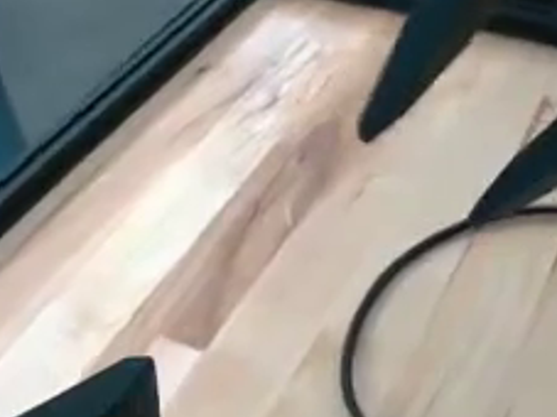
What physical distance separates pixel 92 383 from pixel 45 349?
325 mm

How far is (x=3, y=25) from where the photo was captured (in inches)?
92.47

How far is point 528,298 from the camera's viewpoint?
0.401 metres

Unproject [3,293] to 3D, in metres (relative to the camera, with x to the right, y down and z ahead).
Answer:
(-0.147, 0.046, 0.434)

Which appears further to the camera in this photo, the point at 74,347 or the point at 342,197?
the point at 342,197

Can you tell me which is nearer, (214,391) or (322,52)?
(214,391)

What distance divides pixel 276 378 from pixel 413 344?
0.069 meters

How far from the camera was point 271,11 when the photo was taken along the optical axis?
0.631m

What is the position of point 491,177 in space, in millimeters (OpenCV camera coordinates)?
(128, -18, 470)

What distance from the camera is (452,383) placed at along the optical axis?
36.7 centimetres

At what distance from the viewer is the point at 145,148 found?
20.36 inches

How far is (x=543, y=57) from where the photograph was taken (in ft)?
1.826

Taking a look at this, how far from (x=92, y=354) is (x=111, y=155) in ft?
0.514

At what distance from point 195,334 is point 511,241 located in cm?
17.8

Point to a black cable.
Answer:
[349, 383]

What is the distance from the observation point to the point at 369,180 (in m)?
0.477

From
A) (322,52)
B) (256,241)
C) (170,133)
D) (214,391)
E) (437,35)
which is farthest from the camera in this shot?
(322,52)

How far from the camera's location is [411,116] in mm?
519
